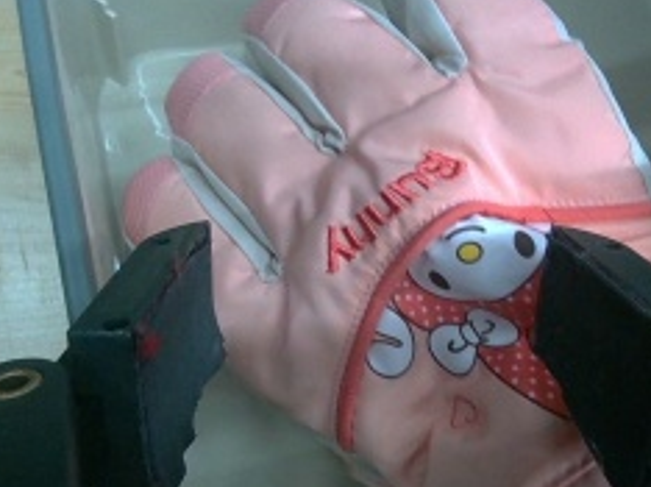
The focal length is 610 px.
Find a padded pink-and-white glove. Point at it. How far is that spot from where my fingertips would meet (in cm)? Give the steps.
Where the fingertips would meet: pixel (374, 291), depth ≈ 11.4 cm
Padded pink-and-white glove: pixel (410, 134), depth ≈ 10.2 cm
Ahead = object depth - fingertip depth = 10.2 - 11.4 = -1.2 cm
Right of the fingertips ≈ 0.5 cm
Down from the fingertips ≈ -2.7 cm
Straight-line distance = √(ahead² + right² + down²) = √((-1.2)² + 0.5² + (-2.7)²) = 3.0 cm
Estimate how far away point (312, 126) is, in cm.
11.9
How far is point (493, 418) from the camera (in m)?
0.094
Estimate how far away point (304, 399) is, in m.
0.104
